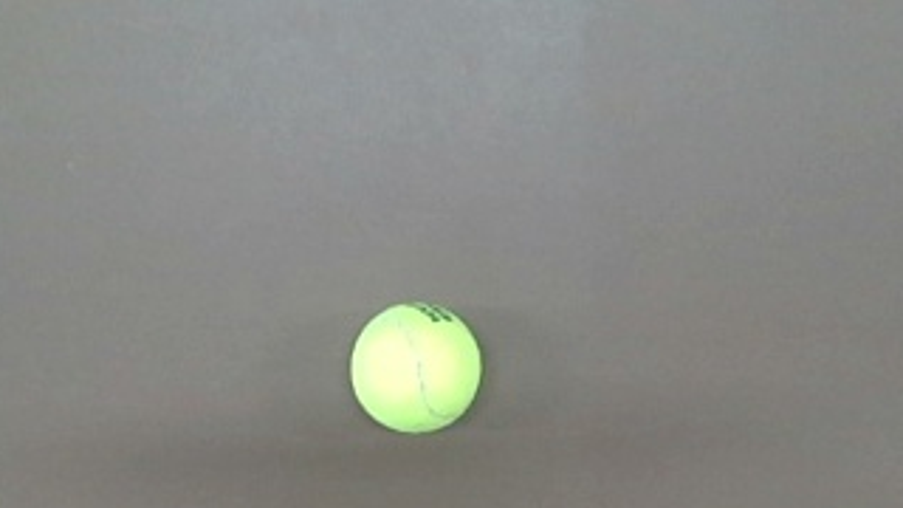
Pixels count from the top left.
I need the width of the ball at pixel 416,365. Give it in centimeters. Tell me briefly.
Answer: The width across the ball at pixel 416,365 works out to 6.8 cm.
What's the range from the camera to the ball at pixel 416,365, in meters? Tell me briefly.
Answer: The estimated depth of the ball at pixel 416,365 from the camera is 0.532 m.
